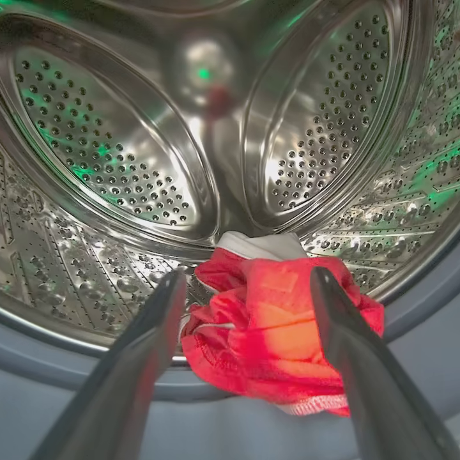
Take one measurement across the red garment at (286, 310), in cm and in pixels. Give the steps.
Real size ≈ 7.6 cm
Edge pixels: (265, 399), (299, 258)
Apparent size = √((299 − 265)² + (399 − 258)²) = 145 px
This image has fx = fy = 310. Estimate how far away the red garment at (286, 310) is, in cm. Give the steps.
Distance = focal length × real size / apparent size = 310 × 7.6 / 145 = 16.2 cm
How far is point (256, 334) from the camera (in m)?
0.16
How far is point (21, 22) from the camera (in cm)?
31.3
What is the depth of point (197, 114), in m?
0.38
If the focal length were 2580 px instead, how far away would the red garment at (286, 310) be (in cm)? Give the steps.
Distance = focal length × real size / apparent size = 2580 × 7.6 / 145 = 135.2 cm
